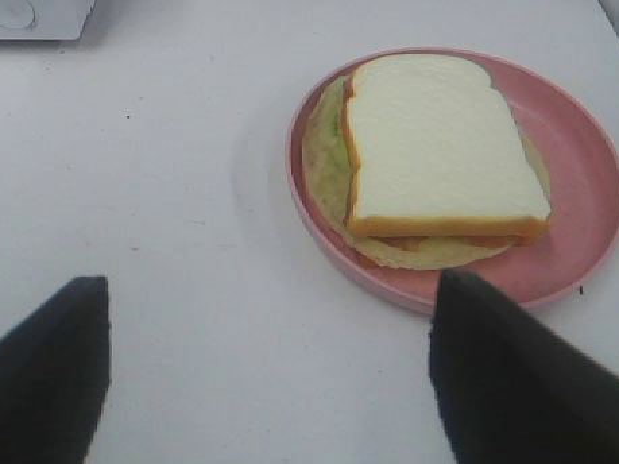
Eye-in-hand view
Operator question: is the sandwich at (437, 162) on the right of the gripper?
Yes
Along the approach vector, what's the offset from the TCP to the sandwich at (437, 162)? Give it in millimetres. Leave out the unit.
262
